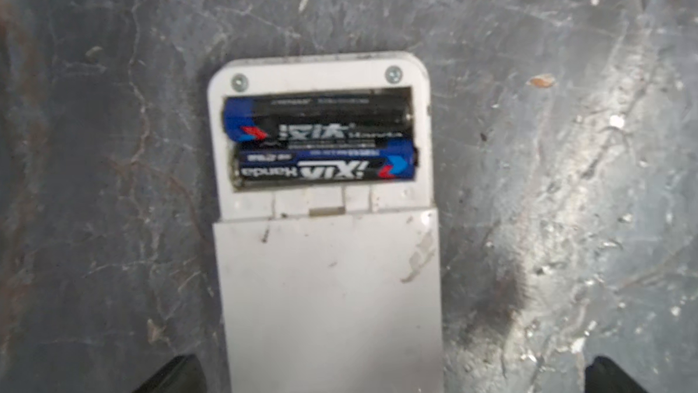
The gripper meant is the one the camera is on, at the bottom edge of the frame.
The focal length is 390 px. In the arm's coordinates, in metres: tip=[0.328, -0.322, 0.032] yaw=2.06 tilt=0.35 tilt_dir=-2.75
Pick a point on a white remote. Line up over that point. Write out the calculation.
White remote: at (332, 305)
Spot straight below the gripper: (386, 368)
Error right in the picture ≈ -0.013 m
Error up in the picture ≈ 0.017 m
Picture right, in the arm's axes = (cos(yaw), sin(yaw)) = (cos(2.06), sin(2.06)) = (-0.470, 0.883)
Picture up, in the arm's axes = (-sin(yaw), cos(yaw)) = (-0.883, -0.470)
Move = error right × picture right + error up × picture up = -0.013 × (-0.470, 0.883) + 0.017 × (-0.883, -0.470) = (-0.009, -0.019) m
Target = tip + move = (0.328, -0.322) + (-0.009, -0.019) = (0.319, -0.341) m
Distance to move = √((-0.009)² + (-0.019)²) = 0.021 m
Lined up to begin with (within 0.02 m)? 0.021 ≥ 0.02, so no
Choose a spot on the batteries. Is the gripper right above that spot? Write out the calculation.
Batteries: at (316, 117)
Spot straight below the gripper: (386, 368)
Error right in the picture ≈ -0.016 m
Error up in the picture ≈ 0.061 m
Picture right, in the arm's axes = (cos(yaw), sin(yaw)) = (cos(2.06), sin(2.06)) = (-0.470, 0.883)
Picture up, in the arm's axes = (-sin(yaw), cos(yaw)) = (-0.883, -0.470)
Move = error right × picture right + error up × picture up = -0.016 × (-0.470, 0.883) + 0.061 × (-0.883, -0.470) = (-0.046, -0.043) m
Target = tip + move = (0.328, -0.322) + (-0.046, -0.043) = (0.282, -0.365) m
Distance to move = √((-0.046)² + (-0.043)²) = 0.063 m
Lined up (within 0.02 m)? 0.063 ≥ 0.02, so no
